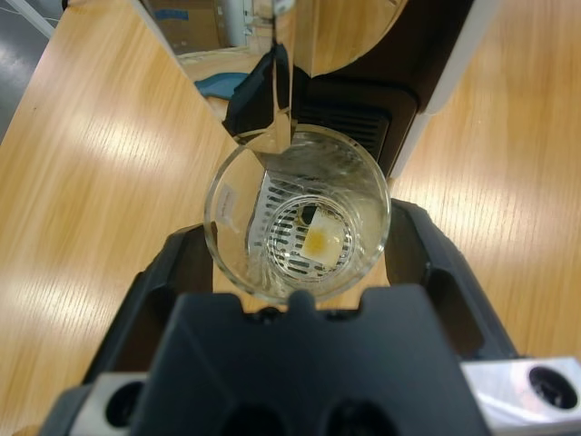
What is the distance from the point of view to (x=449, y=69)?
3.07 inches

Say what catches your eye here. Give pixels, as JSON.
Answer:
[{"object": "small clear drinking glass", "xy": [298, 222]}]

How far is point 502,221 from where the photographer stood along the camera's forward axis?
19.1 cm

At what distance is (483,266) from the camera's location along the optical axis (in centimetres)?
18.8

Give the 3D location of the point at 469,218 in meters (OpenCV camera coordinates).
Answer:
(0.126, -0.012, 0.195)

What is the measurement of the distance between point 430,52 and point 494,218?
6.43 inches

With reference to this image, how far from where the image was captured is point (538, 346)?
17.4 centimetres

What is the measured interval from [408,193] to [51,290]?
32.3 cm

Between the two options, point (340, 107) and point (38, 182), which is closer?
point (340, 107)

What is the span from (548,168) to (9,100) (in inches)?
84.81

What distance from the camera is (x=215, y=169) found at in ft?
0.778

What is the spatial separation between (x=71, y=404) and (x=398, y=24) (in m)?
0.112

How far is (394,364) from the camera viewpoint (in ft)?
0.150

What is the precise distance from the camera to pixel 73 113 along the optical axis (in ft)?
0.905

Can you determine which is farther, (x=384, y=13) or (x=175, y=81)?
(x=175, y=81)

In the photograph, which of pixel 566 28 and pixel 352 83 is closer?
pixel 352 83

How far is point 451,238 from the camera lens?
0.640ft

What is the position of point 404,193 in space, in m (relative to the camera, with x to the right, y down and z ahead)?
(0.083, -0.033, 0.207)
